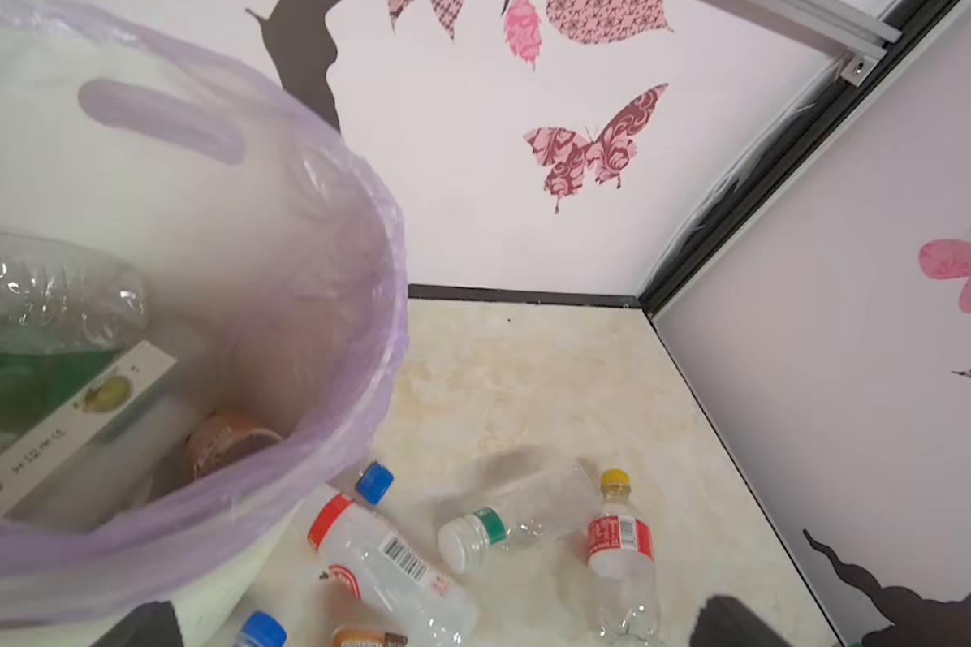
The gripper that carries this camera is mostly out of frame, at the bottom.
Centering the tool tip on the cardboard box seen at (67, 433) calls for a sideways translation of 8.3 inches to the left.
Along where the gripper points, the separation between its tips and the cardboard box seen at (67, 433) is 7.8 inches.
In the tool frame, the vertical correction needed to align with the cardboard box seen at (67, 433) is 4.2 inches down.
